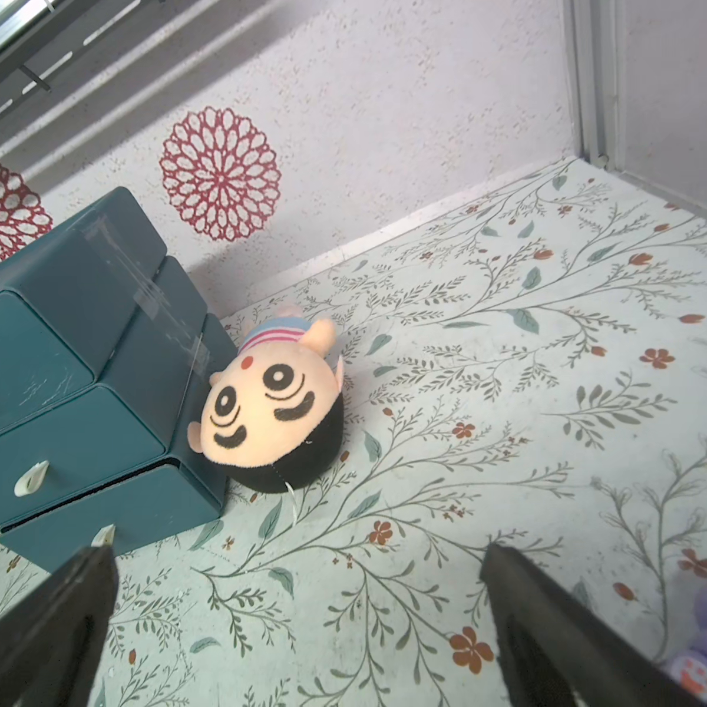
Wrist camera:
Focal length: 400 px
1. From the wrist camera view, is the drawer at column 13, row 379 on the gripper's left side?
Yes
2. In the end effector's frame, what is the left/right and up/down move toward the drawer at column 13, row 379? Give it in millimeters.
Shift 187 millimeters to the left and 44 millimeters down.
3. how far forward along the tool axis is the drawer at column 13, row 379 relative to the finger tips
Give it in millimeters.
156 millimeters along the approach axis.
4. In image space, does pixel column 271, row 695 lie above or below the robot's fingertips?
Pixel column 271, row 695 appears below the robot's fingertips in the image.
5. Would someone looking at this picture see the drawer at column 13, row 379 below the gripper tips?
No.
